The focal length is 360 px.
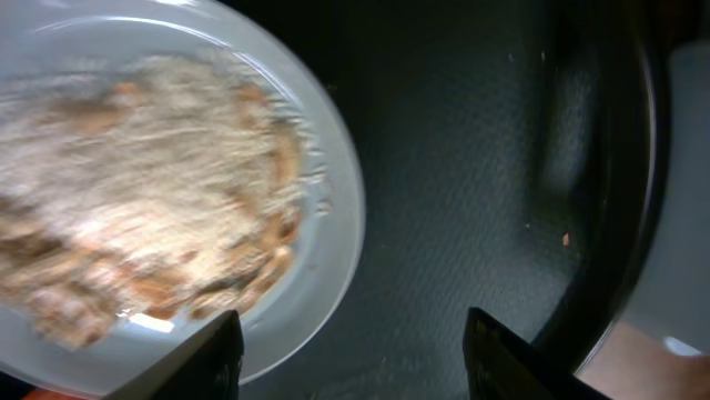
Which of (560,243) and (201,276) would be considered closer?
(201,276)

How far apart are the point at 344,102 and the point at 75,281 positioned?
14.2 cm

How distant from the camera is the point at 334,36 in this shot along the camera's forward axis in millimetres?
158

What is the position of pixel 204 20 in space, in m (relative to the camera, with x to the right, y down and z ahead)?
(-0.061, -0.072, 0.143)

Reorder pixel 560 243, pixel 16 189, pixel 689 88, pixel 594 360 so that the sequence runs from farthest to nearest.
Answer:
pixel 594 360 > pixel 560 243 > pixel 689 88 > pixel 16 189

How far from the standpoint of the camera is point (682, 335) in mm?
188

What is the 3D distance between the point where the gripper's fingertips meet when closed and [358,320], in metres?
0.114

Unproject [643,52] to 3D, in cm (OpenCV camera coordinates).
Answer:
(13.6, -7.0, 16.8)

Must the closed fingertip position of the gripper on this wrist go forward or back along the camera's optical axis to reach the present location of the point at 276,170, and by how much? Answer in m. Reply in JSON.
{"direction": "forward", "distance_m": 0.068}

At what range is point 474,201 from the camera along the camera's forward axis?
191 mm

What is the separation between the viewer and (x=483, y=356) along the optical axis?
0.268 ft

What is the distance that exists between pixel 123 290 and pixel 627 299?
26.8 cm

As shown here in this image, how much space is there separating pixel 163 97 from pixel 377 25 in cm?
9.6

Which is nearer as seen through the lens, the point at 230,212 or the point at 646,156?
the point at 230,212

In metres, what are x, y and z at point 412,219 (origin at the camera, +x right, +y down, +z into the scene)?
(0.029, 0.010, 0.189)

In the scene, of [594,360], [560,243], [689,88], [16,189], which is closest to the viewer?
[16,189]

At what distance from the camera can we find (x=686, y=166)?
0.577ft

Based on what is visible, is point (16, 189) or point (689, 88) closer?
point (16, 189)

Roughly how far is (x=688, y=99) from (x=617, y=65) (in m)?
0.037

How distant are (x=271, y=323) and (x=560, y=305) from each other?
17.4 centimetres

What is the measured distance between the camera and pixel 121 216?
0.482ft

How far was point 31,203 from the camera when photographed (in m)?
0.149

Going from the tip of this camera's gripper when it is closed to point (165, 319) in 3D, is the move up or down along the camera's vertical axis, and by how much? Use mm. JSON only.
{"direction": "down", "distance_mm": 26}

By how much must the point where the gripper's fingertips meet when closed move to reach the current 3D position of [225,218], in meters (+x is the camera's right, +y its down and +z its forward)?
(-0.056, -0.026, 0.061)

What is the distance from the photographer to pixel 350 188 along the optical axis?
7.05 inches

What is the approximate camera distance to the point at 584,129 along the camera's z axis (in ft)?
0.615

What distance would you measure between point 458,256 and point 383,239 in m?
0.045
